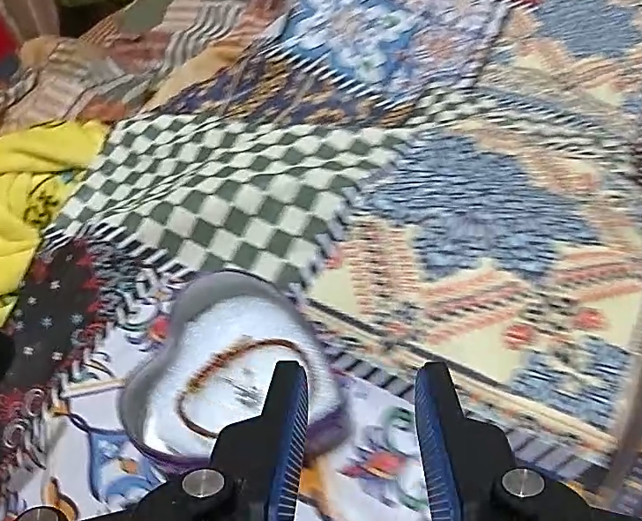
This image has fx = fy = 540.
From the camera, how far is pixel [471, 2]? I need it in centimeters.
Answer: 55.2 centimeters
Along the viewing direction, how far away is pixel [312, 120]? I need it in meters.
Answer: 0.505 meters
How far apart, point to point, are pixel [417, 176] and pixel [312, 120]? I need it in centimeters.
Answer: 21.6 centimeters
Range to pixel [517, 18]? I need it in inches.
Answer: 21.2 inches
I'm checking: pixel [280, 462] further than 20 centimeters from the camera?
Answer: nope
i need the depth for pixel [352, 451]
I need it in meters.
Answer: 0.240 meters
